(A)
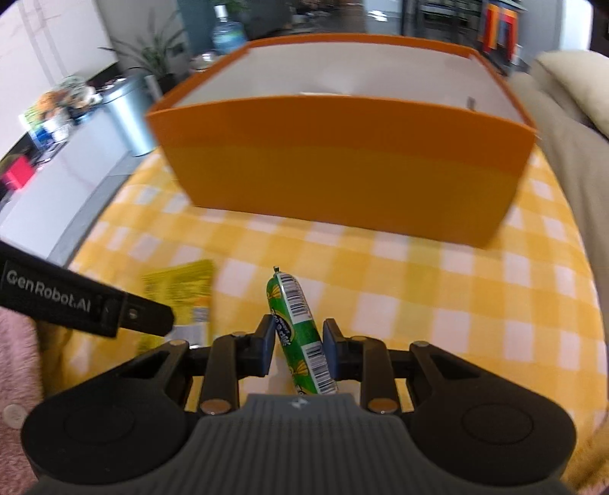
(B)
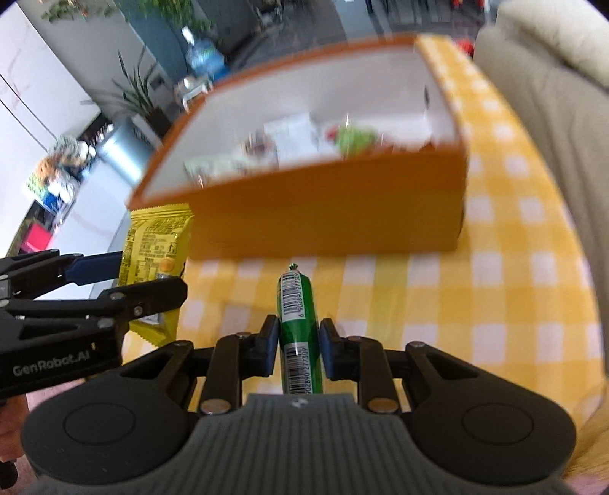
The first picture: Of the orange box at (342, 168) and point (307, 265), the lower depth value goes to the orange box at (342, 168).
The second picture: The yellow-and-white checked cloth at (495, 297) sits 0.18 m from the camera.
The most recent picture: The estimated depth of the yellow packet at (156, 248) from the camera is 0.14 m.
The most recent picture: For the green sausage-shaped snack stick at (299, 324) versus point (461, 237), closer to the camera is the green sausage-shaped snack stick at (299, 324).
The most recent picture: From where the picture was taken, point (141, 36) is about 1.47 m away.
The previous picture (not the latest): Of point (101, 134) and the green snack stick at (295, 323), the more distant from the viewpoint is point (101, 134).
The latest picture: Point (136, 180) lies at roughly 1.25 m from the camera.
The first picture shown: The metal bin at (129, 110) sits 1.01 m from the camera.
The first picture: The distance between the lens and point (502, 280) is 0.18 m.
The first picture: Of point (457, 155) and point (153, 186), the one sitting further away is point (153, 186).
